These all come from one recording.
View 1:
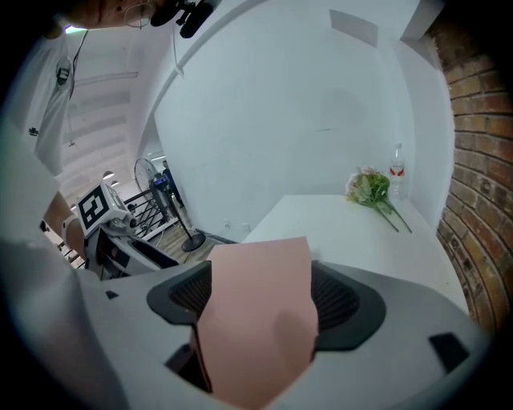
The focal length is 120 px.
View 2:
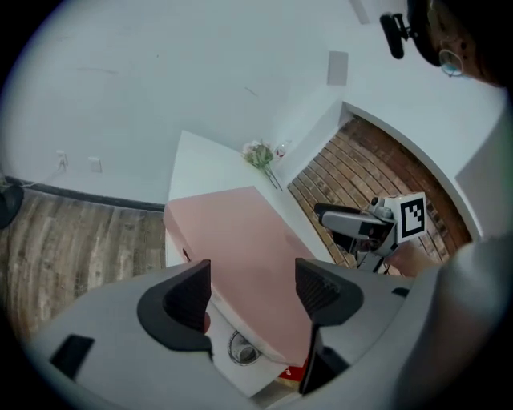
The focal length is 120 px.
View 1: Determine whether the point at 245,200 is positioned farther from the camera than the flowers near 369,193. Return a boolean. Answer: True
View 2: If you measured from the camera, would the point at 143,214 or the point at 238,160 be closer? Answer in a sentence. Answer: Comparing the point at 143,214 with the point at 238,160, the nearer to the camera is the point at 238,160.
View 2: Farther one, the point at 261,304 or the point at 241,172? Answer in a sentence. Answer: Comparing the point at 261,304 with the point at 241,172, the object at greater depth is the point at 241,172.
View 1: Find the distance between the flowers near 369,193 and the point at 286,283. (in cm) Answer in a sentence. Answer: Taking depth into account, the flowers near 369,193 and the point at 286,283 are 43 cm apart.
